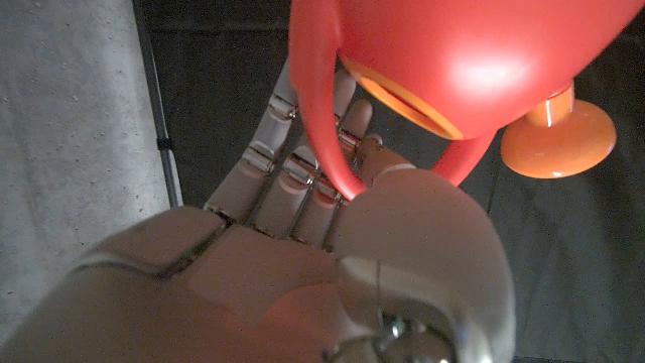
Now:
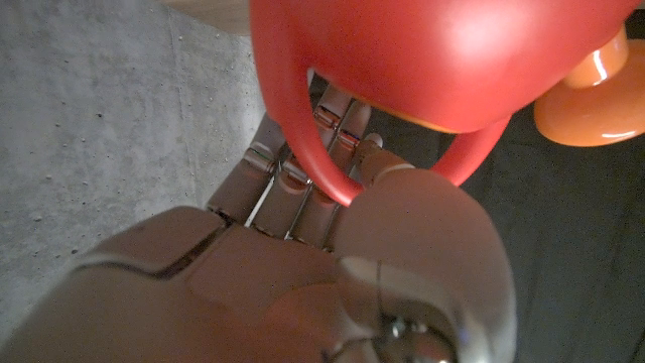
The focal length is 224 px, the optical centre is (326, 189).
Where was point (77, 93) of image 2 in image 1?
out of view
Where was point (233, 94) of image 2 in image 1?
[81, 14]
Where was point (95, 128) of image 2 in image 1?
out of view
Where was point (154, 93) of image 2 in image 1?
out of view
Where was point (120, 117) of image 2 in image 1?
out of view
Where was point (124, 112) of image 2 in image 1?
out of view
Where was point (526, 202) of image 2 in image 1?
[403, 135]
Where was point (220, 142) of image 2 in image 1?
[61, 70]
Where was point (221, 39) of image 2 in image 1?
out of view
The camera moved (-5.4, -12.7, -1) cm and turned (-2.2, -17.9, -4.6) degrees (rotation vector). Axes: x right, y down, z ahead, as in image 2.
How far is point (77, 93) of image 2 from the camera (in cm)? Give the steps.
Same point in image 1: out of view, so can't triangulate
Depth ≈ 25.9 cm
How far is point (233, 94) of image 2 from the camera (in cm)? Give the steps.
Same point in image 1: (81, 14)
Lens distortion: small, but non-square pixels can throw off triangulation
Depth ≈ 47.7 cm
